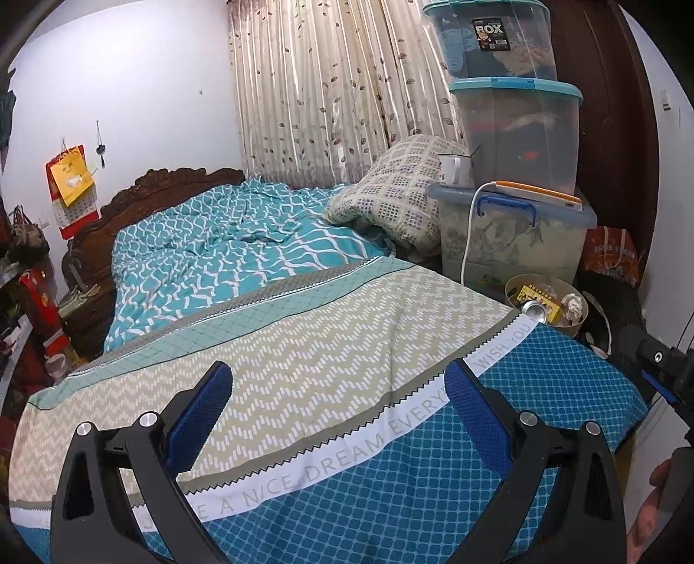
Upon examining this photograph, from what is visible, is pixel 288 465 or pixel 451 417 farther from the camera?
pixel 451 417

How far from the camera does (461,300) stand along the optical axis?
48.6cm

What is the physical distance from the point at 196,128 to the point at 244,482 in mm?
2510

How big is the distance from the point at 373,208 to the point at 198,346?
589 mm

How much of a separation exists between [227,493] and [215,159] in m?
2.472

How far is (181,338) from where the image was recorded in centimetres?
48.1

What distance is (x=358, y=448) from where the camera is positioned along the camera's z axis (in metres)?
0.260

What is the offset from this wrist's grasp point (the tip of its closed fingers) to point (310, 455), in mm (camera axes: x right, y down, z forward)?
(-33, 148, 126)

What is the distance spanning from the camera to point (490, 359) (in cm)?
33.7

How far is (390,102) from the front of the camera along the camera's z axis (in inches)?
44.72

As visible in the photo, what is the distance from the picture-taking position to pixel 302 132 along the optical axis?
160.3 cm

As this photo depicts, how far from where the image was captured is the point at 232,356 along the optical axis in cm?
42.7

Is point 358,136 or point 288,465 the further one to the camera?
point 358,136

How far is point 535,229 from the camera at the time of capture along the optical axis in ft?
1.599

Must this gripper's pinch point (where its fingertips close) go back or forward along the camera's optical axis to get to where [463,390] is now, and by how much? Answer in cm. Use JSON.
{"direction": "back", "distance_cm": 3.5}

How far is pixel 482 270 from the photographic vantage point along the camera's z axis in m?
0.645

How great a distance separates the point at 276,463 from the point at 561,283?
681 mm

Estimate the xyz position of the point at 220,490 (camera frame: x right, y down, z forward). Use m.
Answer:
(-0.135, 0.223, 0.215)

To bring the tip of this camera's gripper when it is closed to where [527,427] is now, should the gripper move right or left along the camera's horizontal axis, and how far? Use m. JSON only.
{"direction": "right", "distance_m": 0.058}

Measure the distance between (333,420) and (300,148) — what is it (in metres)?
1.838

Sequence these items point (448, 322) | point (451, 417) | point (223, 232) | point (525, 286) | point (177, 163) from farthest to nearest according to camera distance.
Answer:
point (177, 163) → point (223, 232) → point (525, 286) → point (448, 322) → point (451, 417)

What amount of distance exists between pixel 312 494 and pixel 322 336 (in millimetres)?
275

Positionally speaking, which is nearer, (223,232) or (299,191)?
(223,232)

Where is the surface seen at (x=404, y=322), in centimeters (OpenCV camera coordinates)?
(11.3, 5.4, 46.1)

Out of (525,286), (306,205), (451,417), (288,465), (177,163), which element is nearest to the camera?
(288,465)

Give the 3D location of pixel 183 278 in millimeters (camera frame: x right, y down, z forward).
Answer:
(-600, -48, 897)

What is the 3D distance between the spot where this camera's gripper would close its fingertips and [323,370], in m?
0.269
